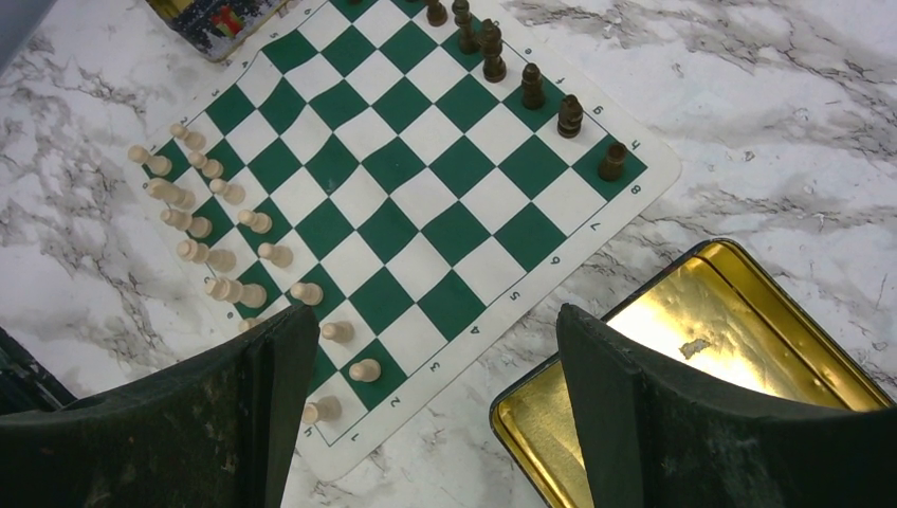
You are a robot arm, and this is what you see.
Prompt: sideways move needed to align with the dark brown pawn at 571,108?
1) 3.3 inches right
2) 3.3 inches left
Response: 1

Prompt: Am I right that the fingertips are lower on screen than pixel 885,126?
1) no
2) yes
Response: 2

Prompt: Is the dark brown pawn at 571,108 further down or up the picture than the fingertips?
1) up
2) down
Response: 1

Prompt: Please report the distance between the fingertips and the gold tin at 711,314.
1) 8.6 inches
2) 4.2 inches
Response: 1

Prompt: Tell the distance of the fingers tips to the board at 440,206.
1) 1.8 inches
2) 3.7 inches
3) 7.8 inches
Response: 3

